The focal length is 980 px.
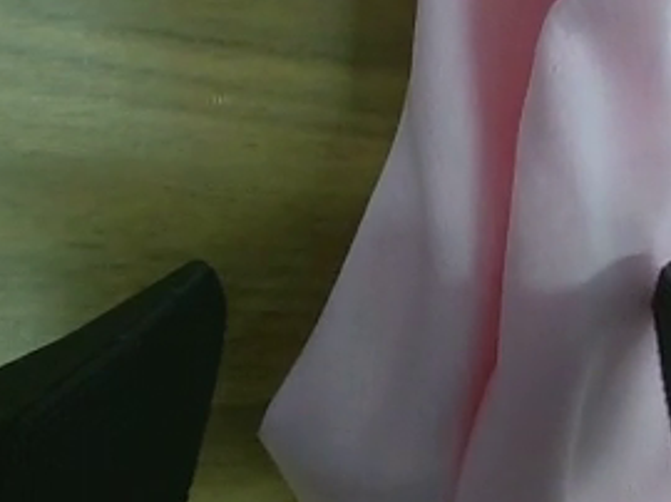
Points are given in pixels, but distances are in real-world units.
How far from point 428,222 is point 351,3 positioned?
1.54 inches

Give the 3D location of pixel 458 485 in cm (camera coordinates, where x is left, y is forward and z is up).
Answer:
(-1.8, 13.9, -3.3)

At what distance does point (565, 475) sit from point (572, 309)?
0.027m

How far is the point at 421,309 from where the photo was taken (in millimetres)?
136

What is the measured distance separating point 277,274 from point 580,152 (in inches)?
2.27

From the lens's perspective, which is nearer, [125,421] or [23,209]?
[125,421]

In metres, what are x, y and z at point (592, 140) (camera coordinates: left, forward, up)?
(-0.033, 0.120, 0.014)

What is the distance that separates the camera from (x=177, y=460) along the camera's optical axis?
0.449ft

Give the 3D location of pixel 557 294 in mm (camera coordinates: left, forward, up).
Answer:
(-30, 129, -6)

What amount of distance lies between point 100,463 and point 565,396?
0.202 ft

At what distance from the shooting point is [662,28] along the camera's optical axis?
0.362 feet

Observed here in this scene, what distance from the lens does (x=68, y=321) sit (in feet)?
0.518

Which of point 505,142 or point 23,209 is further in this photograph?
point 23,209

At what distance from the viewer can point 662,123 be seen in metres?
0.121

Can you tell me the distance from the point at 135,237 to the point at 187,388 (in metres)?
0.028

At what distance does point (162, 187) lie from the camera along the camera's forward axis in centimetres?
15.4

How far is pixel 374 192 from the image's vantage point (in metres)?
0.150

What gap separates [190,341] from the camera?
0.141m

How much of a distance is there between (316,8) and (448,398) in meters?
0.062

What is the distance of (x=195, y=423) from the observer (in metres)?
0.144

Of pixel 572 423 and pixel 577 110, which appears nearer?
pixel 577 110
